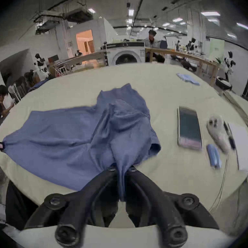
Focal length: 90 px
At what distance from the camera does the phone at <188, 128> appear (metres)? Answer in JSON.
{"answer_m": 0.231}
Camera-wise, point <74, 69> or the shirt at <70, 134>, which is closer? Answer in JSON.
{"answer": "shirt at <70, 134>"}
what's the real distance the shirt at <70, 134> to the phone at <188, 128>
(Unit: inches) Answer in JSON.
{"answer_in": 14.1}
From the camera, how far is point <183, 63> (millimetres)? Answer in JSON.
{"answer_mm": 2874}
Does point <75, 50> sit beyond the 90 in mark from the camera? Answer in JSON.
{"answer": true}
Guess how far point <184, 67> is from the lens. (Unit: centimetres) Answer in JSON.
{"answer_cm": 288.9}
